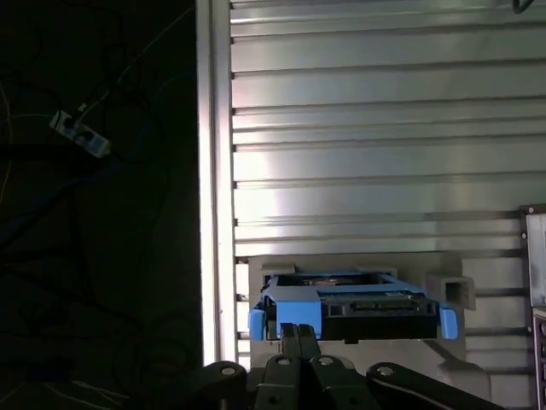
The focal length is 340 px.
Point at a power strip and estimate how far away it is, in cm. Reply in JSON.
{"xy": [79, 133], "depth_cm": 121.1}
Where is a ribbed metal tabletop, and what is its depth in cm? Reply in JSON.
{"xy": [367, 137], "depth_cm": 35.7}
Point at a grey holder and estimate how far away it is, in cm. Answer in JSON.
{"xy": [450, 289], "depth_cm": 32.7}
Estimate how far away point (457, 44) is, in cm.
35.6
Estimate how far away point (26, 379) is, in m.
1.201
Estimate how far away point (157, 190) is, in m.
1.207
